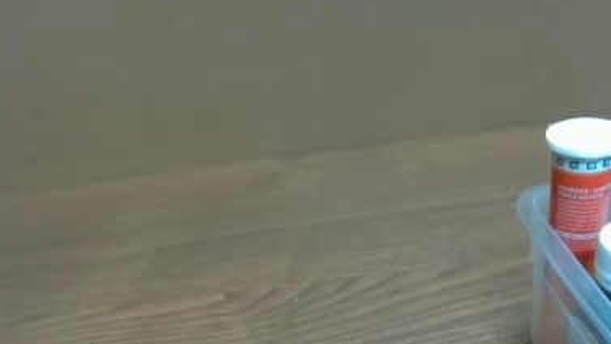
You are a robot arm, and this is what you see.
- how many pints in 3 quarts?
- 6 pints
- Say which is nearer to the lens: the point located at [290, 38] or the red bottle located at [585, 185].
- the red bottle
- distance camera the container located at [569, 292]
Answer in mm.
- around 221 mm
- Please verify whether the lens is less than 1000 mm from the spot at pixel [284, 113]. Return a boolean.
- true
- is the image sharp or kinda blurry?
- It's rather soft and blurry overall, especially toward the back of the surface.
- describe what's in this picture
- A mostly empty wood-grain surface in front of a plain brownish wall, with a translucent plastic bin at the right edge holding a red-orange container with a white lid and part of another white-topped item.
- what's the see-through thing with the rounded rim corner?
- It's a translucent plastic bin, partly cut off by the frame.
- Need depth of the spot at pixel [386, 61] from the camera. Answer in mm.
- around 578 mm
